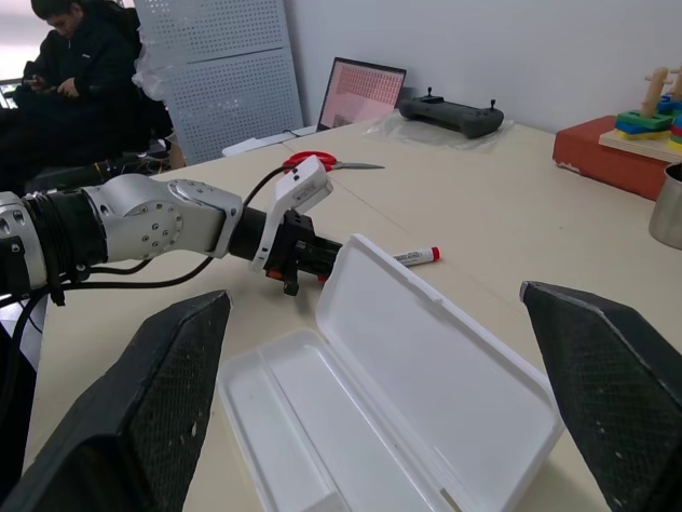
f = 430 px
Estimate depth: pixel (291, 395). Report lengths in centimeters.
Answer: 31.7
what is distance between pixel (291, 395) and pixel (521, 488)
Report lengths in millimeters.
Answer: 166
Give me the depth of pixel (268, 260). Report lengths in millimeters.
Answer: 391
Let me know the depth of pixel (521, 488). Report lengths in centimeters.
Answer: 21.3
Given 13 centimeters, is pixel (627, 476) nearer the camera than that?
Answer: Yes
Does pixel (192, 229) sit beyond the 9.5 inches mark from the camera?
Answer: Yes
